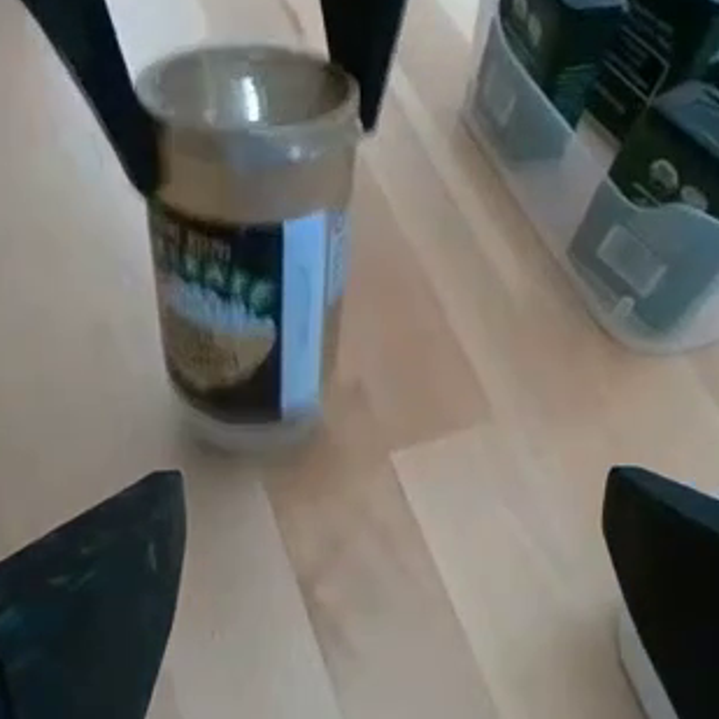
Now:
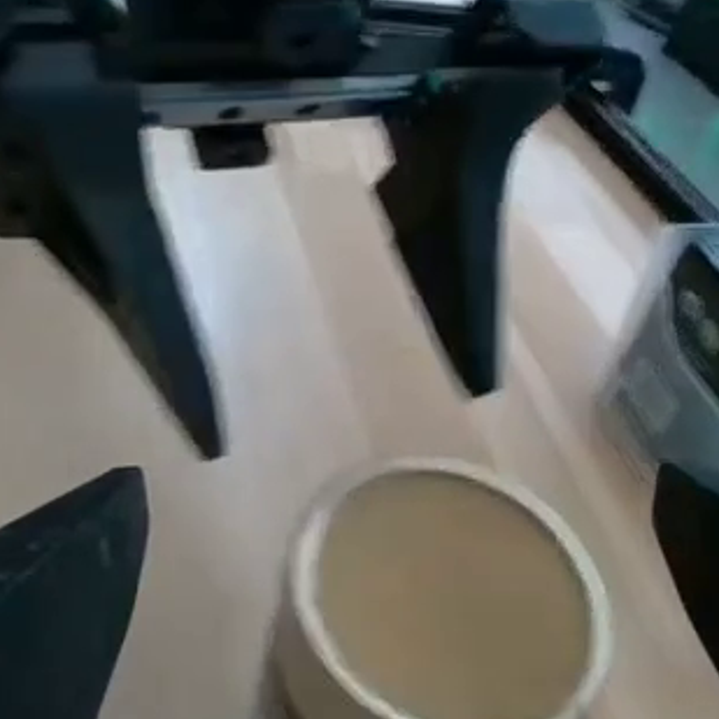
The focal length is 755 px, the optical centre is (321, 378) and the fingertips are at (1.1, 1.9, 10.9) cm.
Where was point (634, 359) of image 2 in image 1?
[485, 68]
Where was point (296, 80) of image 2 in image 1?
out of view
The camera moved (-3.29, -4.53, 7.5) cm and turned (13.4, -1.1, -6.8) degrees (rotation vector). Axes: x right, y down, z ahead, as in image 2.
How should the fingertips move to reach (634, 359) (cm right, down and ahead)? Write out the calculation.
Same point in image 1: (485, 68)
Lens distortion: small
Without the rotation = (485, 68) rotated by (-13.4, 1.1, 6.8) degrees = (513, 279)
Parallax in x = 513 − 634 = -121 px
Pixels from centre = 513 − 321 = 192 px
Depth = (focal length × move right − pixels from centre × move ahead) / parallax = (755 × (-3.29) − 192 × 7.5) / (-121) = (-2483.95 − 1440) / (-121) = -3923.95 / (-121) = 32.4 cm
Right of the camera = (x − centre x) × depth / focal length = (634 − 321) × 32.4 / 755 = 13.4 cm
Down from the camera = (y − centre y) × depth / focal length = (359 − 378) × 32.4 / 755 = -0.8 cm
Offset = (right, down, depth) − fingertips = (13.4, -0.8, 32.4) − (1.1, 1.9, 10.9) = (12.3, -2.7, 21.5) cm
Would closing now pinch that exact spot? no
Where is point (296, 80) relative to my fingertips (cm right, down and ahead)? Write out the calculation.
Same point in image 1: out of view, so can't triangulate
Estimated depth ≈ 18.0 cm
Right of the camera = (x − centre x) × depth / focal length = (296 − 321) × 18.0 / 755 = -0.6 cm
Down from the camera = (y − centre y) × depth / focal length = (80 − 378) × 18.0 / 755 = -7.1 cm
Offset = (right, down, depth) − fingertips = (-0.6, -7.1, 18.0) − (1.1, 1.9, 10.9) = (-1.7, -9.0, 7.1) cm
Would closing now pinch that exact spot? no
